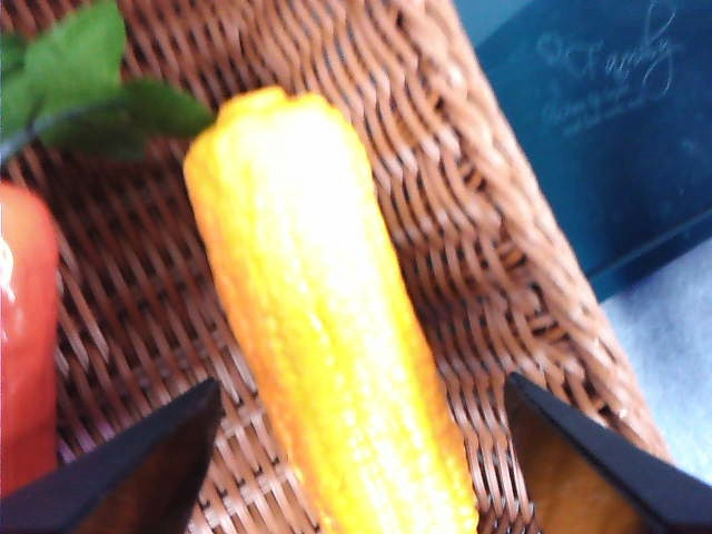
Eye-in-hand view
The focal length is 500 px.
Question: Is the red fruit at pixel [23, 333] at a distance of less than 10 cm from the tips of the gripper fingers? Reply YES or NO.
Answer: YES

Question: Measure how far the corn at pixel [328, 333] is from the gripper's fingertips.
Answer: I'd put it at 2 cm.

